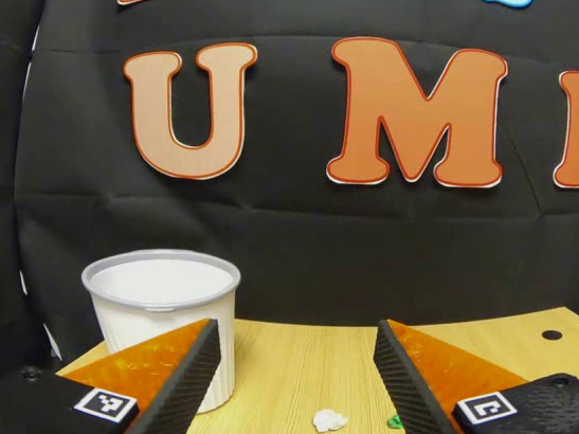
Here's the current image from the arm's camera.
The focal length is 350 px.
**Who's closer to the camera, the spot at pixel column 335, row 415 or the spot at pixel column 141, row 158?**
spot at pixel column 335, row 415

**What distance is the spot at pixel column 198, row 69 from the camera at in millimetres? Leave out the unit.**
572

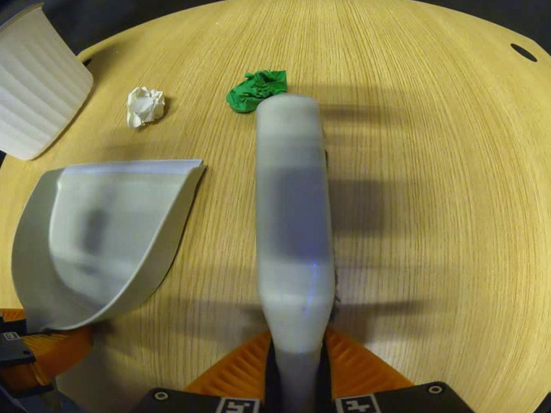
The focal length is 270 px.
**Who's closer to the camera, the spot at pixel column 141, row 69 or the spot at pixel column 173, row 264?**
spot at pixel column 173, row 264

**What distance is the spot at pixel column 428, row 144 from the camera at in millimetres? Leave out the unit.**
160

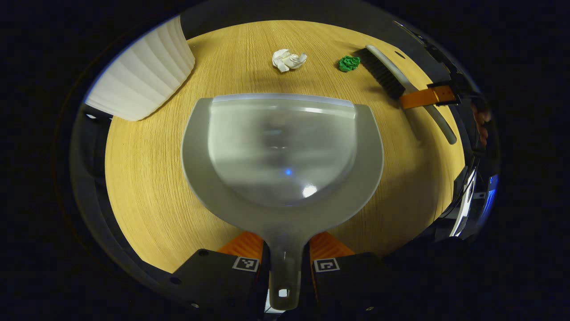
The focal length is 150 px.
**What distance is the spot at pixel column 339, row 100 from the camera at in millimetres? Leave out the unit.**
144

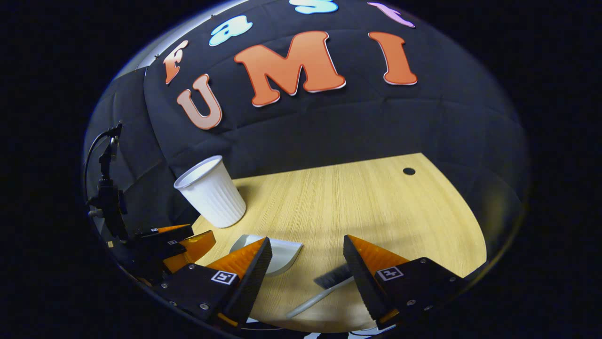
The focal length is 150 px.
**What distance is the spot at pixel column 332, row 85 from the camera at in millimetres? Leave out the unit.**
464

